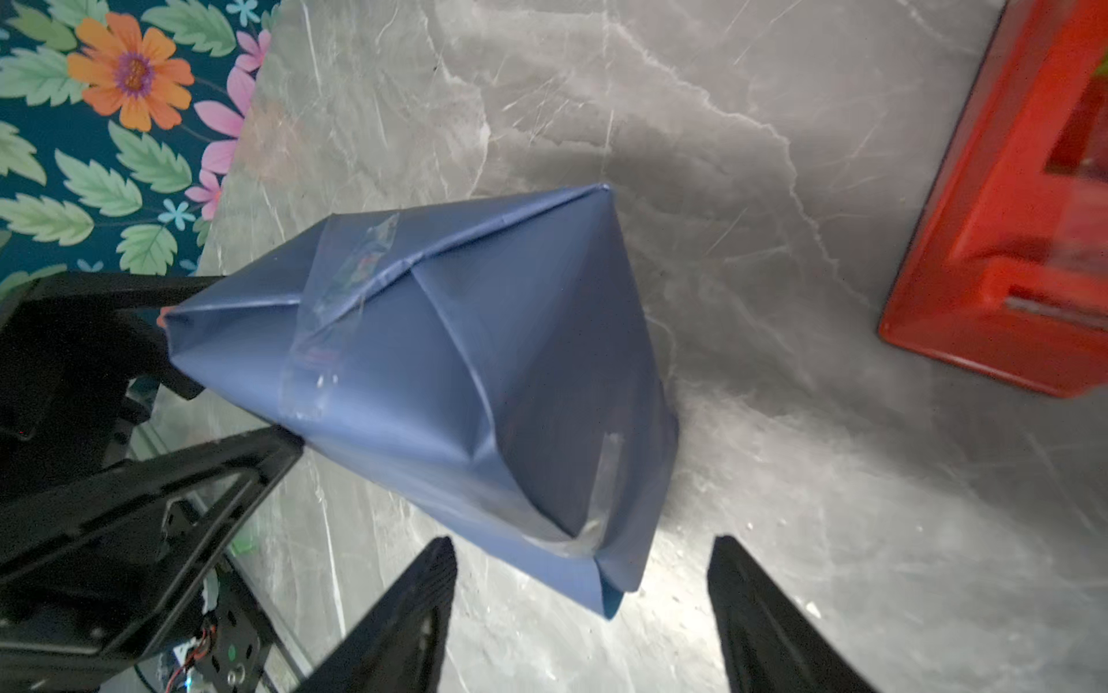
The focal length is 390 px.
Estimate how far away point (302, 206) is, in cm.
37.7
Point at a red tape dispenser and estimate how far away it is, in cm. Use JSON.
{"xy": [1013, 240], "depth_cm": 11.6}
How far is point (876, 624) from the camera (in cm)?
15.7
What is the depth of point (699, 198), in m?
0.209
